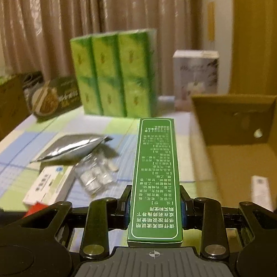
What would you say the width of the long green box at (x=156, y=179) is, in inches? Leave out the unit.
1.0
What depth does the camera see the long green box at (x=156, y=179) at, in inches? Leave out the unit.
4.7
